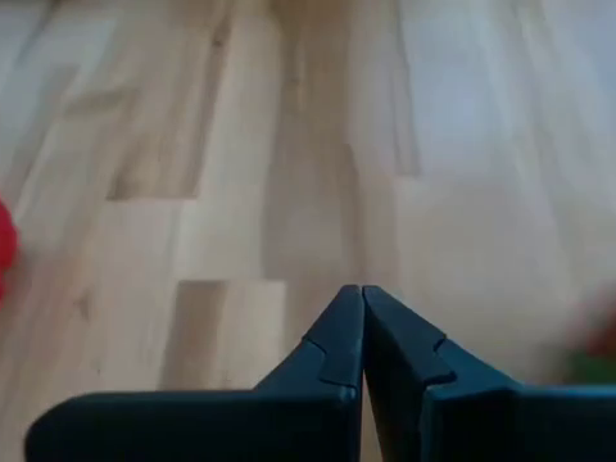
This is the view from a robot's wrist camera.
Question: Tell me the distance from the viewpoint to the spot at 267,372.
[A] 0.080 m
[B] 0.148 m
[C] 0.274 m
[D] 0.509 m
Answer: [B]

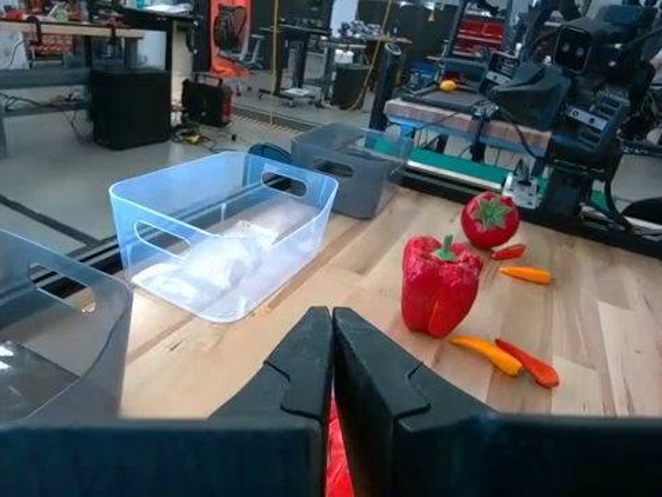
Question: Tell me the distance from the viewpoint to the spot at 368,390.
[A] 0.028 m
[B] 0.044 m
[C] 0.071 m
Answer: [C]

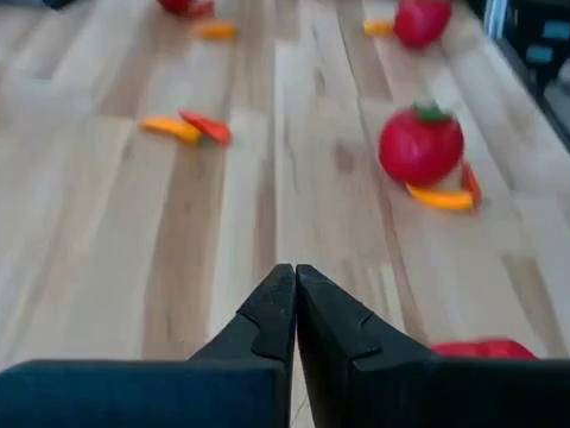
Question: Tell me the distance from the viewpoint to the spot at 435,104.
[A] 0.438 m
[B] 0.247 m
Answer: [A]

